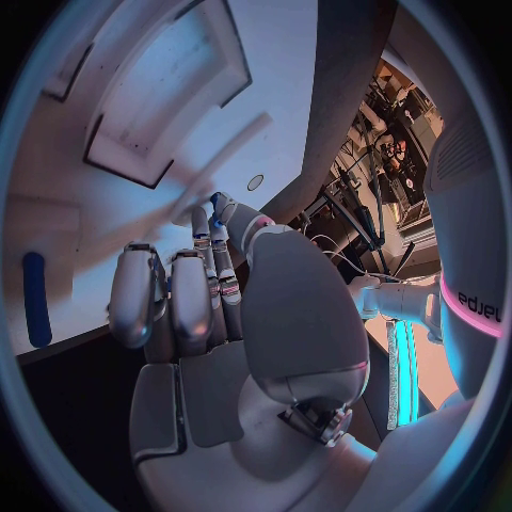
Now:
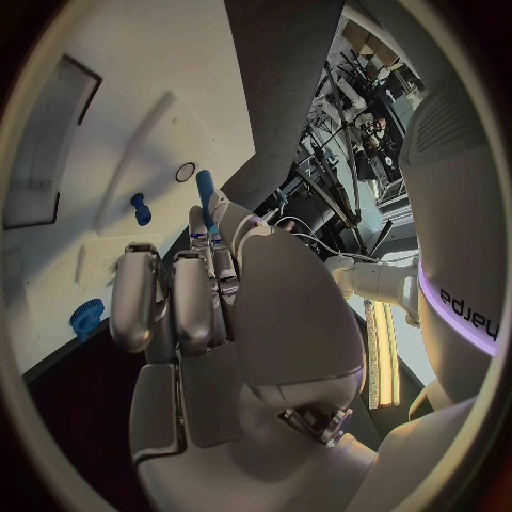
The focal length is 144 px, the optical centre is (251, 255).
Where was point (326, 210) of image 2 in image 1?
[351, 231]
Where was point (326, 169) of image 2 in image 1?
[352, 191]
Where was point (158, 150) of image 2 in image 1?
[245, 157]
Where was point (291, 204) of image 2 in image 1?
[314, 225]
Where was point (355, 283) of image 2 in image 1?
[381, 302]
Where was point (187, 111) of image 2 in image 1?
[271, 130]
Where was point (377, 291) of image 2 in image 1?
[401, 310]
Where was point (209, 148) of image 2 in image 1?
[274, 165]
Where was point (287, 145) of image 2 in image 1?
[323, 168]
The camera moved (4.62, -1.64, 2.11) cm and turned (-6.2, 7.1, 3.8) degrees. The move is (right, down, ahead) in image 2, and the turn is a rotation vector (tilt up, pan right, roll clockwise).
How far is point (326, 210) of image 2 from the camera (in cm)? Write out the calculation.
Same point in image 1: (351, 231)
Lens distortion: too large to triangulate
Depth by eye ~ 132.0 cm
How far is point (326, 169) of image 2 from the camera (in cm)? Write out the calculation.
Same point in image 1: (352, 191)
Lens distortion: too large to triangulate
Depth by eye ~ 57.7 cm
